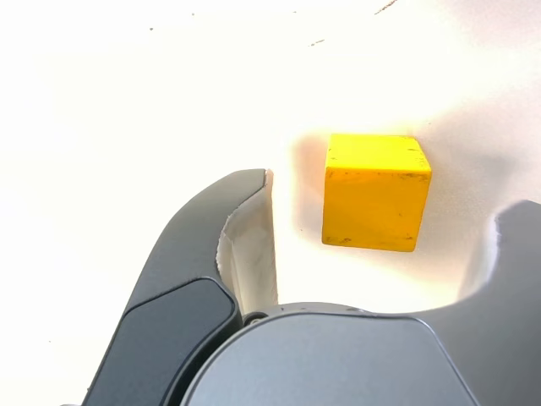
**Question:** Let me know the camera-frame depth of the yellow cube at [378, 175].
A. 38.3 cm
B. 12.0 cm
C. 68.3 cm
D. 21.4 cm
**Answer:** B

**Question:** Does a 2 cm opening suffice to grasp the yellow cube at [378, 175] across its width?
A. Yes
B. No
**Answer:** B

